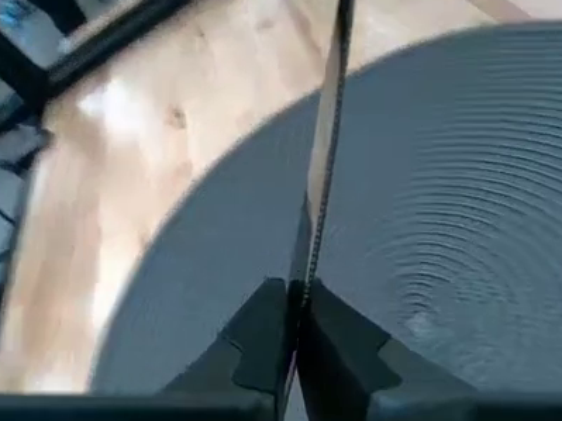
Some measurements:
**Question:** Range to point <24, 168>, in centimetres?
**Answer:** The camera is 48.9cm from point <24, 168>.

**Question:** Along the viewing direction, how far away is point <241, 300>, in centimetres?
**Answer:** Its depth is about 24.0cm.

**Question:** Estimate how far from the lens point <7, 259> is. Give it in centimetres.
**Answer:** 39.3cm from the camera.

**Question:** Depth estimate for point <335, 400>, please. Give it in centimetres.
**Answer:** About 7.1cm.

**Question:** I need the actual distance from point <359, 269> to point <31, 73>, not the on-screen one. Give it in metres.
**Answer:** approx 0.521m

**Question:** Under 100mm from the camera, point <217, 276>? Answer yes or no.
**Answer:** no

